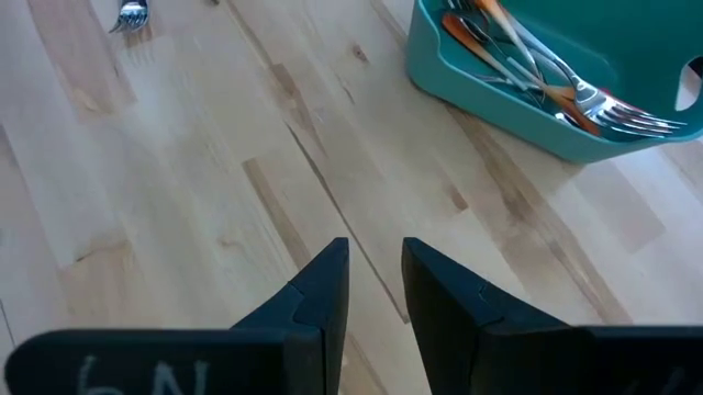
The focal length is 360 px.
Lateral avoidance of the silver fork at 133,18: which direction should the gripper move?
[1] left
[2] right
[2] right
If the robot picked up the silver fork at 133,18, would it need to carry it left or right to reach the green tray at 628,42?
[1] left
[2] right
[2] right
